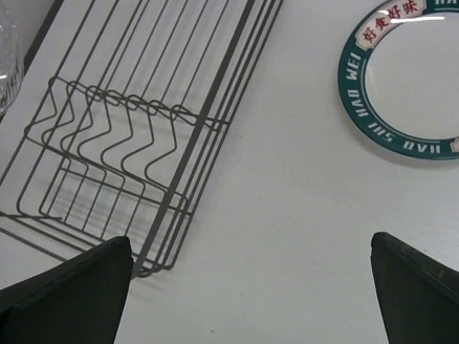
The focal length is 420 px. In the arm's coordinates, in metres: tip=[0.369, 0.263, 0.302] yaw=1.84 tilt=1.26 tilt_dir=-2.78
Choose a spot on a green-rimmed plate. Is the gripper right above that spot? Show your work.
Green-rimmed plate: pixel (446, 71)
Spot straight below the gripper: (345, 310)
Gap right in the image: about 0.123 m
Gap up in the image: about 0.228 m
Image right, in the arm's axes = (cos(yaw), sin(yaw)) = (cos(1.84), sin(1.84)) = (-0.266, 0.964)
Image up, in the arm's axes = (-sin(yaw), cos(yaw)) = (-0.964, -0.266)
Move = gap right * image right + gap up * image up = 0.123 * (-0.266, 0.964) + 0.228 * (-0.964, -0.266) = (-0.253, 0.058) m
Target = tip + move = (0.369, 0.263) + (-0.253, 0.058) = (0.116, 0.321) m
Distance to move = sqrt((-0.253)^2 + 0.058^2) = 0.260 m
Lined up (within 0.02 m)? 0.260 >= 0.02, so no
